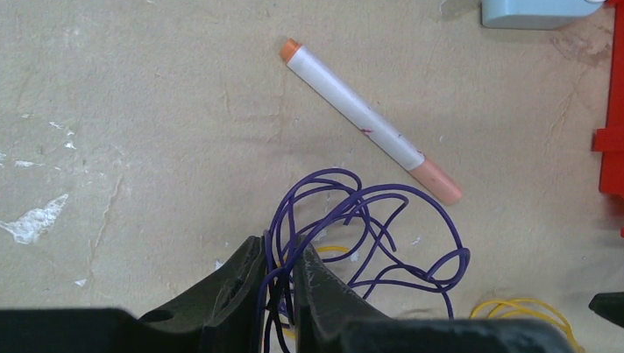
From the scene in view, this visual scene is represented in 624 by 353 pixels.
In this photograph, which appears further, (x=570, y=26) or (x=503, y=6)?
(x=570, y=26)

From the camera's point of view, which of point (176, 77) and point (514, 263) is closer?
point (176, 77)

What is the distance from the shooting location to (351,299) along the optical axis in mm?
84

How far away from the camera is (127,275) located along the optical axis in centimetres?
17.6

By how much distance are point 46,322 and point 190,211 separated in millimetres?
156

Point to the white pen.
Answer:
(358, 111)

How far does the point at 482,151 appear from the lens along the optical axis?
0.22 metres

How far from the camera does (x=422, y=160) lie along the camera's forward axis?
199 millimetres

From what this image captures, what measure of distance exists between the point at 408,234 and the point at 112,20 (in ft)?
0.61

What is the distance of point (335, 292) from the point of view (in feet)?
0.29

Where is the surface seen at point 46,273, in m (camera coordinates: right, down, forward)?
(-0.123, 0.045, 0.168)

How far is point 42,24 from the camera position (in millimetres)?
165

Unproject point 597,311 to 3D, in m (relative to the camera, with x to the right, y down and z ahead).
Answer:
(0.153, 0.073, 0.205)

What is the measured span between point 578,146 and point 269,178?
0.19 m

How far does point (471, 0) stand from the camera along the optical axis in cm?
21.7

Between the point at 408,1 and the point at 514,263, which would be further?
the point at 514,263

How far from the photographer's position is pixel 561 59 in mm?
233

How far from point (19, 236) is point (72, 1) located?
110 mm
